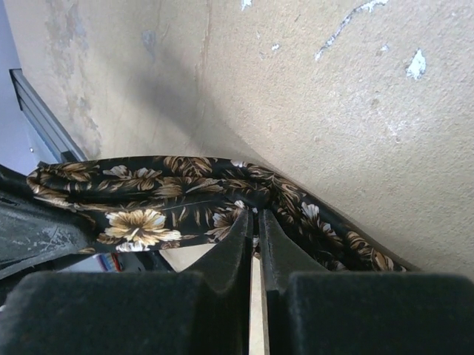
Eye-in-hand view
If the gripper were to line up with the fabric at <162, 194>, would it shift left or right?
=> left
